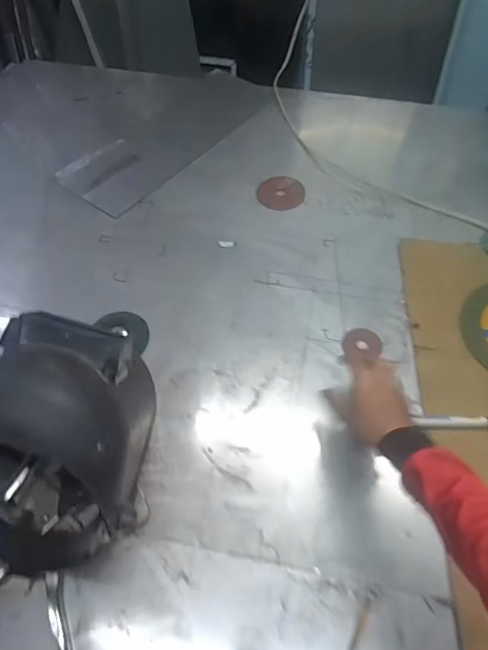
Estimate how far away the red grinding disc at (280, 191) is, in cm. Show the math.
Opposite edges: (255, 193), (305, 193)
Physical span ≈ 10.1 cm
Span in pixels = 305 - 255 = 50 px
Focal length ≈ 470 px
Distance = focal length * physical span / span in pixels = 470 * 10.1 / 50 = 94.9 cm
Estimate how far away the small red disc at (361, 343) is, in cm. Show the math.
Opposite edges: (341, 345), (382, 345)
Physical span ≈ 6.5 cm
Span in pixels = 382 - 341 = 41 px
Distance = focal length * physical span / span in pixels = 470 * 6.5 / 41 = 74.5 cm
